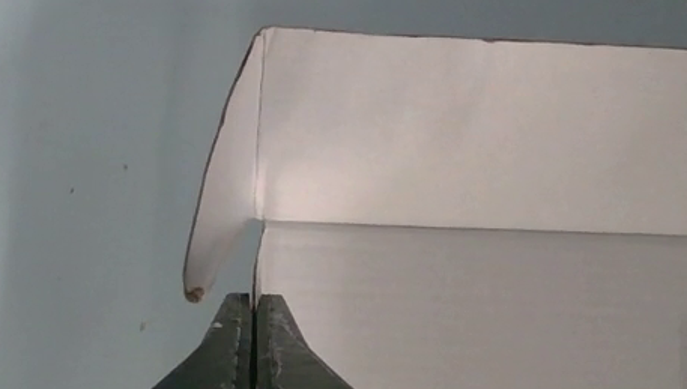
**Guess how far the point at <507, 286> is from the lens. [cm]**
About 20.5 cm

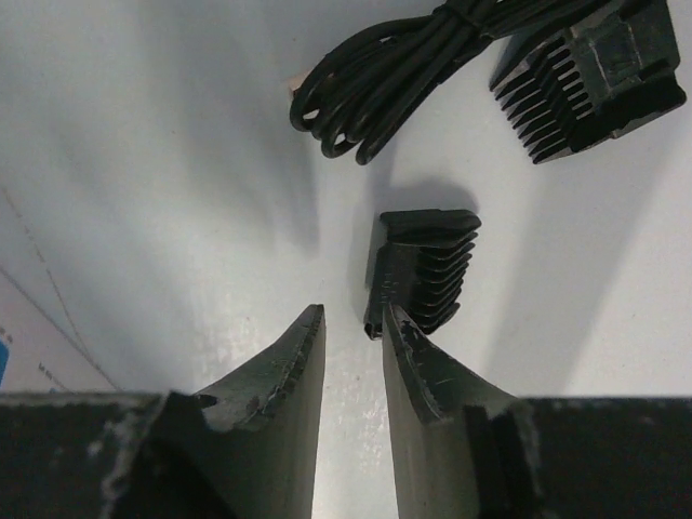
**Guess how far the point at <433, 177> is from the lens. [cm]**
About 16.1 cm

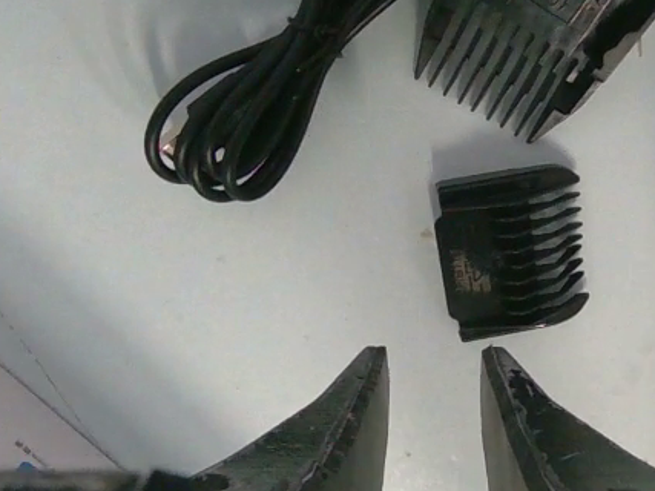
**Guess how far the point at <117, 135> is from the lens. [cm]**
About 19.7 cm

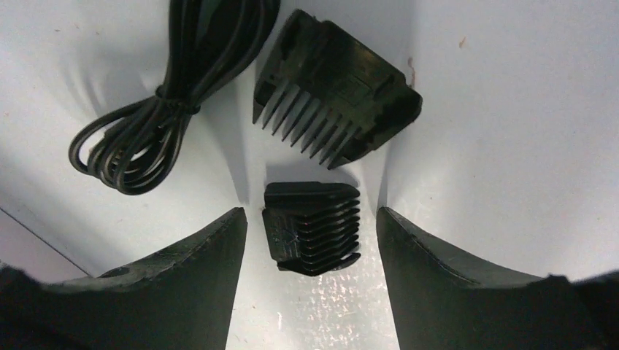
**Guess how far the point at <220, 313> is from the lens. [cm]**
About 10.7 cm

